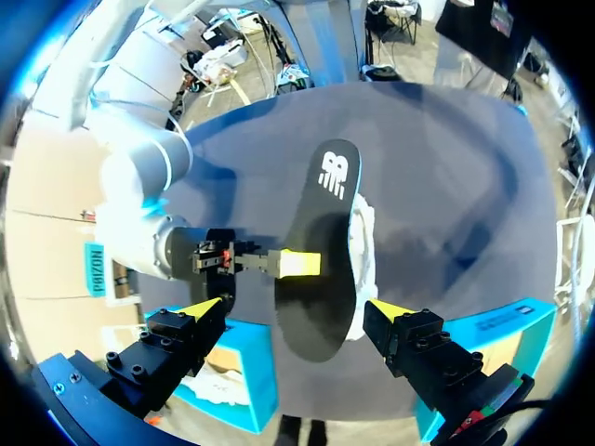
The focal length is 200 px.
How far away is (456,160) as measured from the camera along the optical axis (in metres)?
0.337

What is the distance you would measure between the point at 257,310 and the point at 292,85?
1.212 meters

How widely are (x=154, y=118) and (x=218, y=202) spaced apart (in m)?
2.162

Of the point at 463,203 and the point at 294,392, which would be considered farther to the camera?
the point at 294,392

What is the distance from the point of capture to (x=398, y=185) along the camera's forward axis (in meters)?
0.382

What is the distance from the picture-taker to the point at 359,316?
1.058 ft

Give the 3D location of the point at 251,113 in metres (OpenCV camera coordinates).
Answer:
(-0.135, -0.347, 0.518)

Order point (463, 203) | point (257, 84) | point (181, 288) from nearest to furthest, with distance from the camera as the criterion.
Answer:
point (463, 203)
point (181, 288)
point (257, 84)

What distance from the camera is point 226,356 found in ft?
1.536

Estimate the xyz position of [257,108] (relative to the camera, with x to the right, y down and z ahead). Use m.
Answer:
(-0.118, -0.365, 0.514)

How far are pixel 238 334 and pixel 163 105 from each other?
2632 millimetres

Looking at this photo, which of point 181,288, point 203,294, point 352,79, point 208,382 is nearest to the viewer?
point 203,294

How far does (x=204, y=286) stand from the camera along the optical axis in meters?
0.190

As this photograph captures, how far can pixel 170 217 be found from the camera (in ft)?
0.769

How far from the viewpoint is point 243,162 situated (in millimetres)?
506

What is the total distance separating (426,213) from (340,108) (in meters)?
0.334

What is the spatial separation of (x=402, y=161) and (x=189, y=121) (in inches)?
87.52

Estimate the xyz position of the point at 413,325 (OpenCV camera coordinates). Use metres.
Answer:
(0.045, 0.038, 0.059)

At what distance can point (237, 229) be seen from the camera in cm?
49.0

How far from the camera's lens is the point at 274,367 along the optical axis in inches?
16.82

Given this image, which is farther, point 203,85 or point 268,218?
point 203,85

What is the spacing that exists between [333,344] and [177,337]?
0.170m
